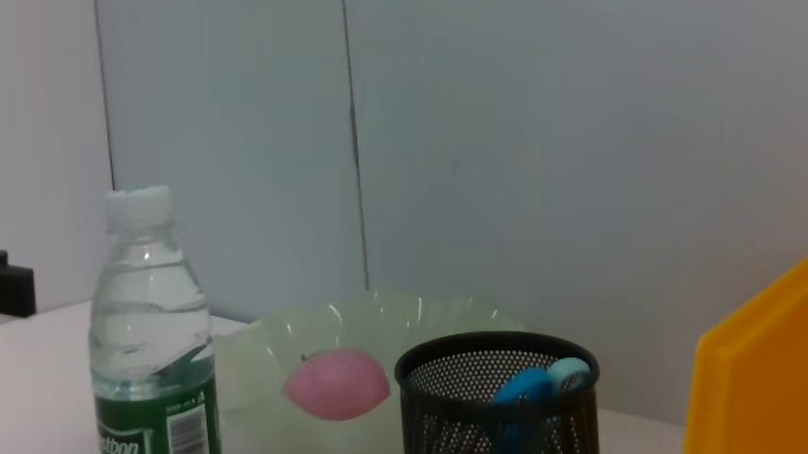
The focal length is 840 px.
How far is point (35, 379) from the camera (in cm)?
69.8
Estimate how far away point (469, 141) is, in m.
0.595
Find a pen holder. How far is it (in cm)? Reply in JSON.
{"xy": [450, 377], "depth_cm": 38.1}
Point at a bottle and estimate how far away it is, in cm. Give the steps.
Position in the image: (148, 335)
Edges: (89, 329), (210, 320)
Apparent span = √((210 − 89)² + (329 − 320)²) = 121 px
Actual span ≈ 5.8 cm
Distance from the camera = focal length × actual span ÷ apparent span = 840 × 5.8 ÷ 121 = 40.3 cm
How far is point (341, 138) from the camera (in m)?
0.683
